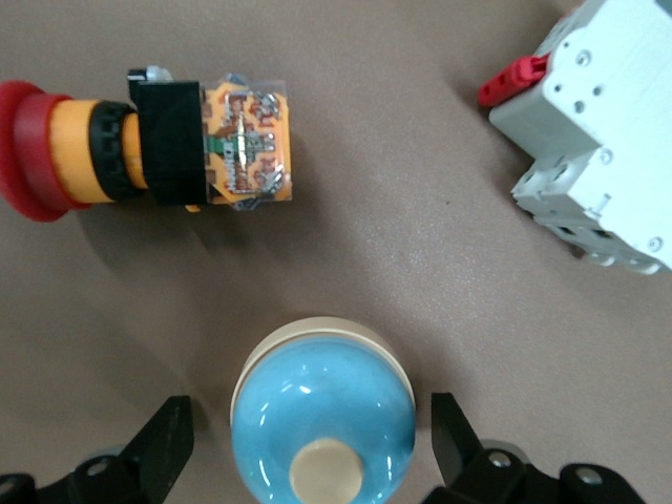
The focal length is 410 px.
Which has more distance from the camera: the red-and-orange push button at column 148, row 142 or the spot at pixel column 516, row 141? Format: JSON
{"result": "spot at pixel column 516, row 141"}
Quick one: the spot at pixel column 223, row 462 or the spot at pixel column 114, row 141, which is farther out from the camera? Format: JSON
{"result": "spot at pixel column 223, row 462"}
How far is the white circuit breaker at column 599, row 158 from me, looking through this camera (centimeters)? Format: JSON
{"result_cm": 10.9}
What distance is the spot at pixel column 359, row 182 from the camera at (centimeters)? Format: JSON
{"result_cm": 14.0}
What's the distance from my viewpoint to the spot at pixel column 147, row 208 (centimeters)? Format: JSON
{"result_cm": 13.8}
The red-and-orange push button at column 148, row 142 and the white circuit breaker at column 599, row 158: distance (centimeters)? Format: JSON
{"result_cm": 12.1}
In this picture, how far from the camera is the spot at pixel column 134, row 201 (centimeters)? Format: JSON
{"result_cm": 13.7}
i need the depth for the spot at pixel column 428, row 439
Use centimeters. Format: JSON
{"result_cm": 15.3}
